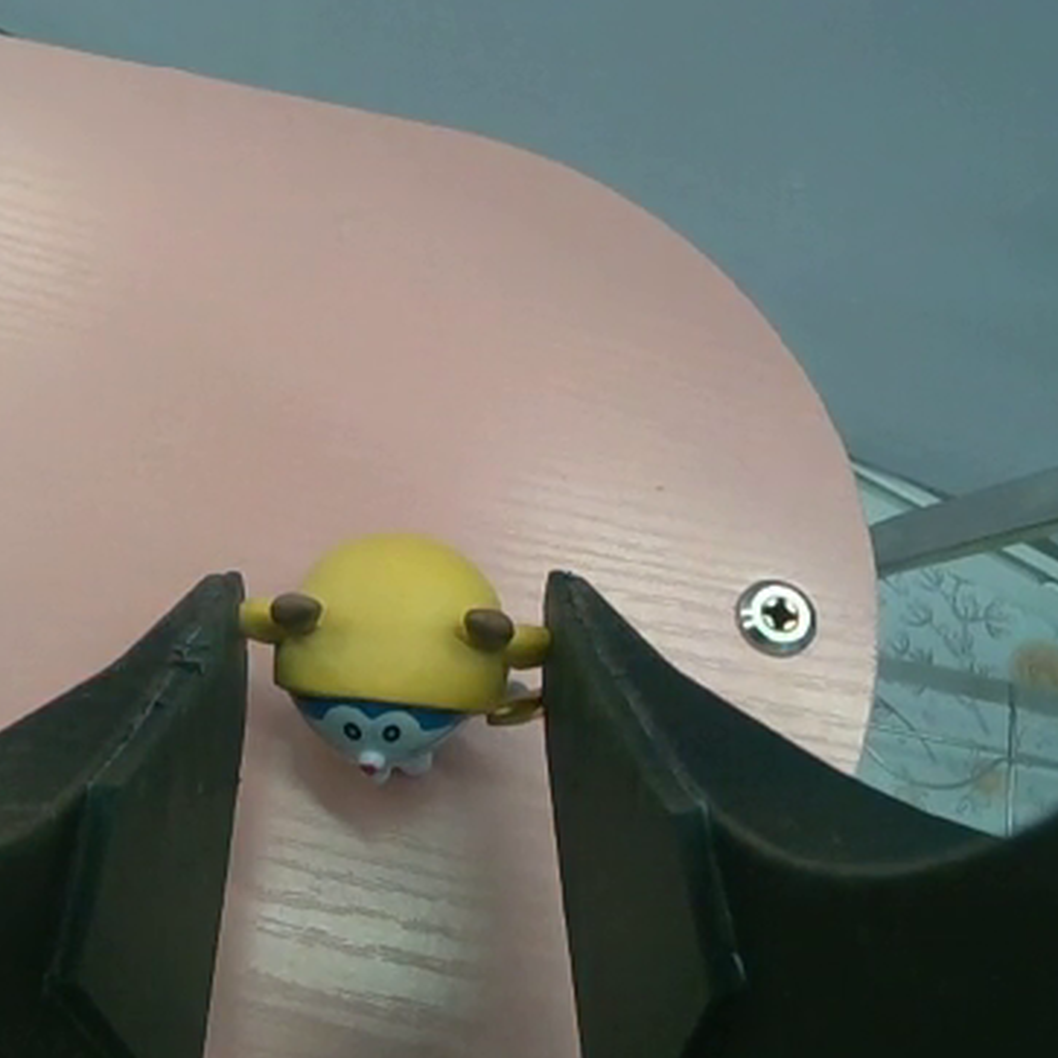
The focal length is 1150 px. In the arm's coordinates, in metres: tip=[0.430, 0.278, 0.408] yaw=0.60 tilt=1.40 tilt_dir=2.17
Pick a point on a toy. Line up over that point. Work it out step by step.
Toy: at (397, 645)
Going straight down, the gripper lands at: (398, 600)
Error right in the picture ≈ 0.000 m
Error up in the picture ≈ -0.011 m
Picture right, in the arm's axes = (cos(yaw), sin(yaw)) = (cos(0.60), sin(0.60)) = (0.825, 0.565)
Picture up, in the arm's axes = (-sin(yaw), cos(yaw)) = (-0.565, 0.825)
Move = error right * picture right + error up * picture up = 0.000 * (0.825, 0.565) + (-0.011) * (-0.565, 0.825) = (0.006, -0.009) m
Target = tip + move = (0.430, 0.278) + (0.006, -0.009) = (0.436, 0.269) m
Distance to move = sqrt(0.006^2 + (-0.009)^2) = 0.011 m
Lined up already (within 0.02 m)? 0.011 < 0.02, so yes
